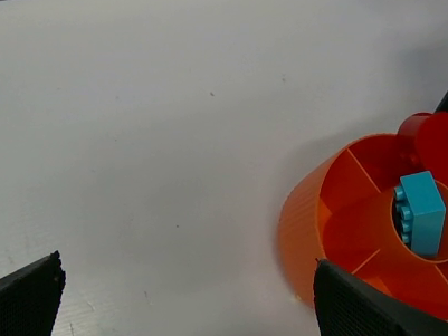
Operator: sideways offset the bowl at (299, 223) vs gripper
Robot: 7.7 cm right.
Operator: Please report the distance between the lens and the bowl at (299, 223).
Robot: 32.8 cm.
